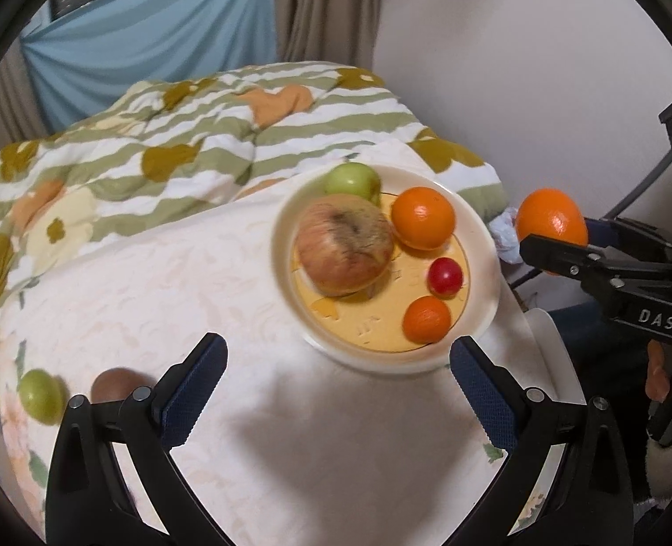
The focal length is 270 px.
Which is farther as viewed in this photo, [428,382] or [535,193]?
[428,382]

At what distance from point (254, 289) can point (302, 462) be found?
142 millimetres

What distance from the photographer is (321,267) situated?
17.1 centimetres

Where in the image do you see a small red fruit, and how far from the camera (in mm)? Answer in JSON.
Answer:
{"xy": [446, 276], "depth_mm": 205}

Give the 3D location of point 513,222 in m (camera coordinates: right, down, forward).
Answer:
(0.495, -0.135, 0.633)

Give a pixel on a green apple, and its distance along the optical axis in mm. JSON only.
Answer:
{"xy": [353, 179], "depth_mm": 216}

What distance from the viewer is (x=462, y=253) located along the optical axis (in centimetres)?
24.3

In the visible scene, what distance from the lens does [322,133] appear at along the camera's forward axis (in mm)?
632

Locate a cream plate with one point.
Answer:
(293, 299)

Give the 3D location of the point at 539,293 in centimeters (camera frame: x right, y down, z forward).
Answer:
(60.2, 6.9, 64.0)

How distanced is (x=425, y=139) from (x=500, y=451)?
0.554 meters

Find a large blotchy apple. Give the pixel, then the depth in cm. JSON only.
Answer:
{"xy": [344, 246], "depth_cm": 16.7}

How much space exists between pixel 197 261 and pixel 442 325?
0.691ft

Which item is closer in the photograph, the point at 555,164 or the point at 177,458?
the point at 177,458

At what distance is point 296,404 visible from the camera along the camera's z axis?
0.587 ft

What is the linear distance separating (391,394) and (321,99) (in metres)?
0.809

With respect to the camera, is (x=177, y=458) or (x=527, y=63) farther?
(x=527, y=63)

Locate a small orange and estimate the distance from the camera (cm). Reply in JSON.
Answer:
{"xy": [427, 320], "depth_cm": 17.8}

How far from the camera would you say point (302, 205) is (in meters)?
0.237

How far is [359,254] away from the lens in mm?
169

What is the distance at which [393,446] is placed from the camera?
0.167 metres

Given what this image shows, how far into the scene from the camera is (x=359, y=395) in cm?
18.6
